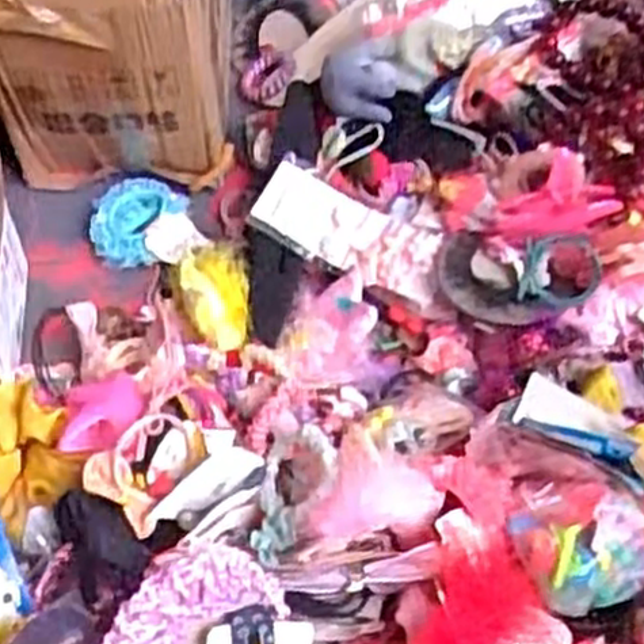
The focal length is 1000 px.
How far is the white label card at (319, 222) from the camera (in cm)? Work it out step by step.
Opposite edges: (264, 188), (368, 248)
True span ≈ 8.7 cm
Span in pixels = √((368 - 264)² + (248 - 188)²) = 120 px
Distance = focal length × true span / span in pixels = 1000 × 8.7 / 120 = 72.5 cm
